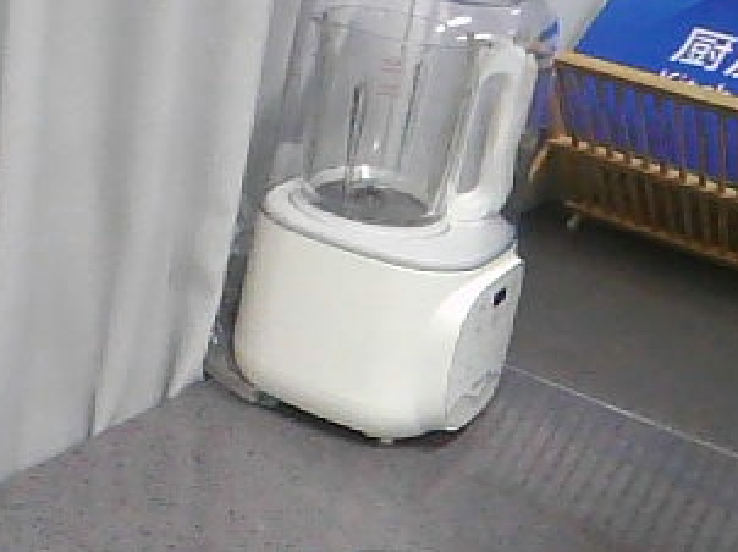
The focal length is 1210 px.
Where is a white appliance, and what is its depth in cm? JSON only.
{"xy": [379, 284], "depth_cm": 92.0}
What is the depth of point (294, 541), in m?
0.848
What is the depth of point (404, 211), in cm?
97.0
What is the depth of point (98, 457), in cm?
90.6
